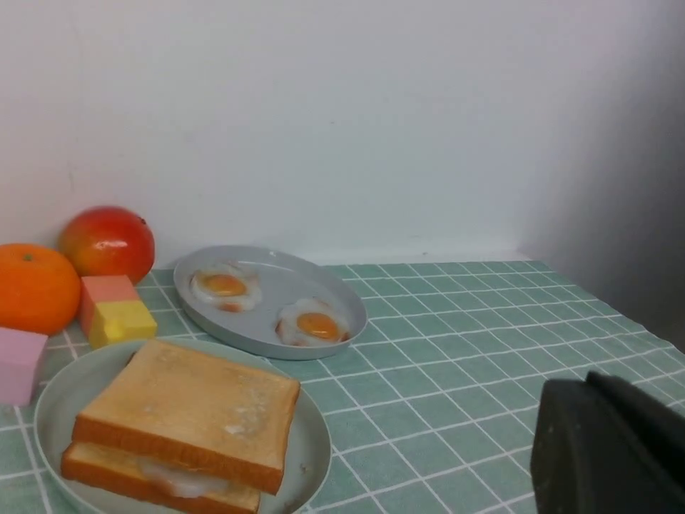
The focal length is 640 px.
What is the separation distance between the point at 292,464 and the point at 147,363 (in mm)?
123

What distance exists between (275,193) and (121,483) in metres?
0.368

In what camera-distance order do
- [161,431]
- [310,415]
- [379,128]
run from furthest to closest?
[379,128], [310,415], [161,431]

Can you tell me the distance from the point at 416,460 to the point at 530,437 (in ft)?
0.471

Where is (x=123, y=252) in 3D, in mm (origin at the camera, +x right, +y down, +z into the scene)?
(-181, -4, 532)

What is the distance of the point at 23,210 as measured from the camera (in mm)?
535

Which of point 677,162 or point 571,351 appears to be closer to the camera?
point 571,351

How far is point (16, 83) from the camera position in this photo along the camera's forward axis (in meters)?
0.489

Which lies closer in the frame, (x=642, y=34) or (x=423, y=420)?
(x=423, y=420)

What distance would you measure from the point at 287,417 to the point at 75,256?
0.234 m

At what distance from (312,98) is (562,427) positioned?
22.71 inches

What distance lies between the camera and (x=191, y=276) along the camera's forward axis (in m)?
0.613

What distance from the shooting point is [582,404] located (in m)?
0.104

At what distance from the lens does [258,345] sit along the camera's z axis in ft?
1.778

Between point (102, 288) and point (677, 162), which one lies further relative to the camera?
point (677, 162)

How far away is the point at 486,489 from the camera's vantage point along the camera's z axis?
1.678 ft

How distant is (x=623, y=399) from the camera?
10.6 centimetres

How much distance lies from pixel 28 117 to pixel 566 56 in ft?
2.063

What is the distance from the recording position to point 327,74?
640 mm

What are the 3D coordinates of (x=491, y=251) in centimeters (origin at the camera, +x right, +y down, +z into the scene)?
(21.8, -0.8, 94.4)

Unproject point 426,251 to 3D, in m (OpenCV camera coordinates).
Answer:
(0.112, -0.007, 0.861)

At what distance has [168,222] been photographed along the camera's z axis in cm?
61.7

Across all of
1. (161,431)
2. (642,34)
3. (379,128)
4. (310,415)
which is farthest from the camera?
(642,34)
